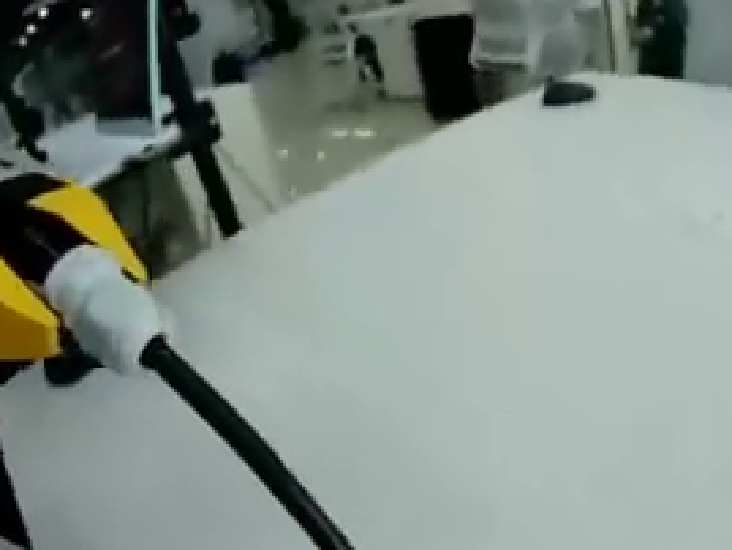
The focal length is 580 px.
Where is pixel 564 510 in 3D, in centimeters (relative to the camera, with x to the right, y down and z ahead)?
(10.3, 12.0, 26.7)

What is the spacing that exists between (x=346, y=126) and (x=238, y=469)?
401.1 centimetres

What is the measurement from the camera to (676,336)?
0.362 metres

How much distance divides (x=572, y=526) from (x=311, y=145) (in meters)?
3.863

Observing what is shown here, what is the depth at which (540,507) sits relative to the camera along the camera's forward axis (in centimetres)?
27.3

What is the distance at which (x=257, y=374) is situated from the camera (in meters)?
0.436

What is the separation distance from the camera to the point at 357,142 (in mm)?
3765

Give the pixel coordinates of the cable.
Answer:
(289, 486)

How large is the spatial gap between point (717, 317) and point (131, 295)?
398 millimetres

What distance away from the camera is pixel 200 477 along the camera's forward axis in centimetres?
34.9

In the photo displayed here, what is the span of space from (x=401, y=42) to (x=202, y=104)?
12.012 ft

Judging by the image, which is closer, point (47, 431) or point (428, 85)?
point (47, 431)

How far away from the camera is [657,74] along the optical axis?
2.195 meters

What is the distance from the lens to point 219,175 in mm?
819

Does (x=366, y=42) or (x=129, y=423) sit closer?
(x=129, y=423)

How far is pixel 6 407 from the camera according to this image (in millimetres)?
489

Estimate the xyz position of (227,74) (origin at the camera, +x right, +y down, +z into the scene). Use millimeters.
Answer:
(-1364, -1991, 5337)

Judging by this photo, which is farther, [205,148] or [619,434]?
[205,148]
